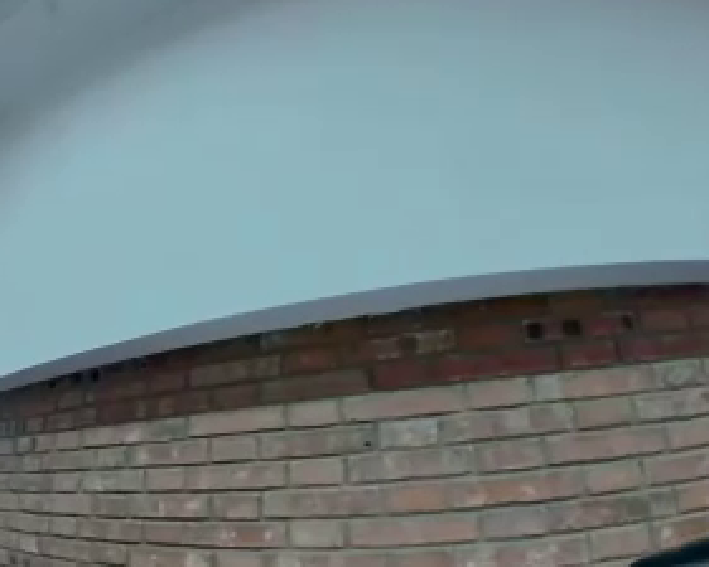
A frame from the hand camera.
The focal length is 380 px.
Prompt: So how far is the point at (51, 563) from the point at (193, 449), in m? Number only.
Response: 0.568

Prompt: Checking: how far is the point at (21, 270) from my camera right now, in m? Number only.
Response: 0.989

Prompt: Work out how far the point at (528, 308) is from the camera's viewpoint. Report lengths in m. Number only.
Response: 0.705

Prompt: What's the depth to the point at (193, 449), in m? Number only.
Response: 0.715

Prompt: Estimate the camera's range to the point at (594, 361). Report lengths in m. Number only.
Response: 0.625

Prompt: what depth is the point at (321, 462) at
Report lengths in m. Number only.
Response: 0.641

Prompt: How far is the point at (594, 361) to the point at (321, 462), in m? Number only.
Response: 0.545

